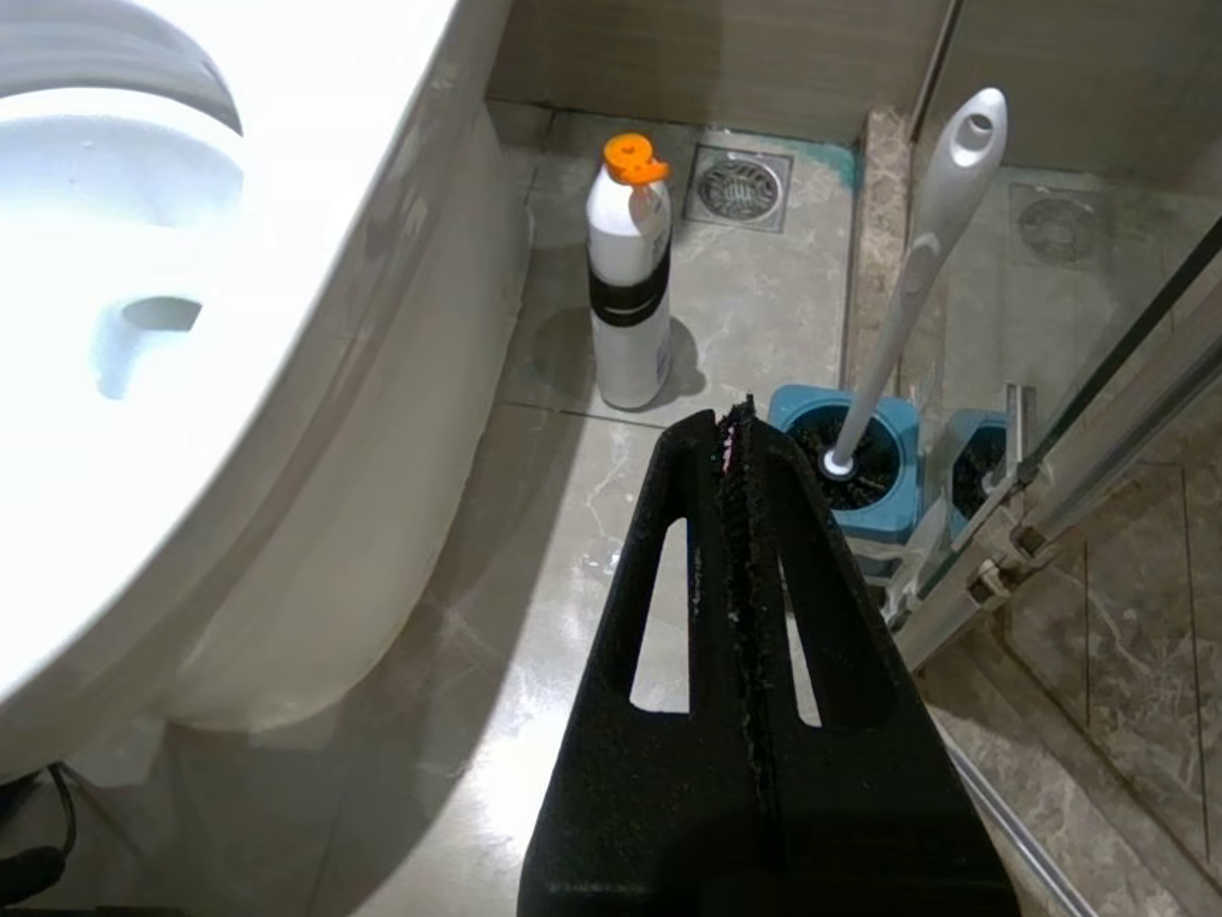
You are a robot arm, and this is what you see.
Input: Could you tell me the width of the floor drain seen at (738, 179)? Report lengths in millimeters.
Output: 93mm
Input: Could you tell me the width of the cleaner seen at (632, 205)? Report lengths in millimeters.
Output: 57mm
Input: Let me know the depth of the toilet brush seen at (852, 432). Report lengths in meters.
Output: 0.547m
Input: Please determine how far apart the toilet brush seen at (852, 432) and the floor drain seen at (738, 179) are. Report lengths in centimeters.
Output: 45.4cm
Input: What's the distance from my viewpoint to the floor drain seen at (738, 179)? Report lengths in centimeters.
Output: 90.5cm
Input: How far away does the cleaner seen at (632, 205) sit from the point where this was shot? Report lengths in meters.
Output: 0.583m
